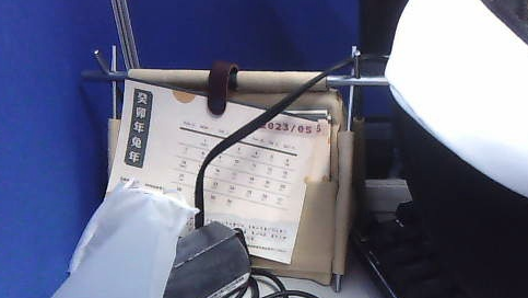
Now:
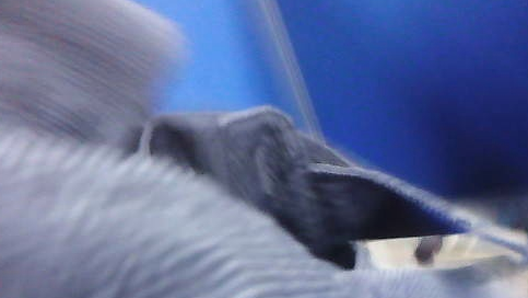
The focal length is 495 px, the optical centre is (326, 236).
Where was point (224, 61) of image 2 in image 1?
out of view
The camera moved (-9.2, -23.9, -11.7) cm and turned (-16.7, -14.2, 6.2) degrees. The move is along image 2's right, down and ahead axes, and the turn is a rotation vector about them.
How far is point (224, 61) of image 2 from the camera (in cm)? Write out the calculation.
Same point in image 1: out of view, so can't triangulate
Depth ≈ 39.2 cm
